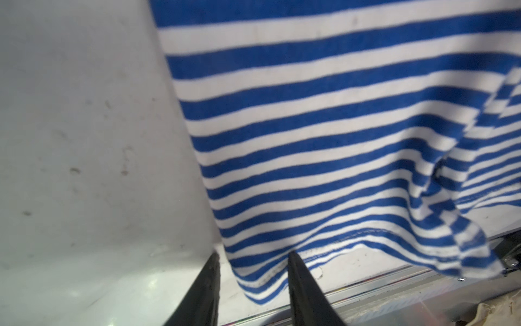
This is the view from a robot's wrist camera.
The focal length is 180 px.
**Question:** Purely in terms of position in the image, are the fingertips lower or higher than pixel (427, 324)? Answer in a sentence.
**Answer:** The fingertips are higher in the image.

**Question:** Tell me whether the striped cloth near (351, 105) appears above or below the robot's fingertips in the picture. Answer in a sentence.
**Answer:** The striped cloth near (351, 105) appears above the robot's fingertips in the picture.

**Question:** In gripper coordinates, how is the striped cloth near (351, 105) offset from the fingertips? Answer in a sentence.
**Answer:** 0.031 metres right, 0.076 metres up and 0.004 metres back to get there.

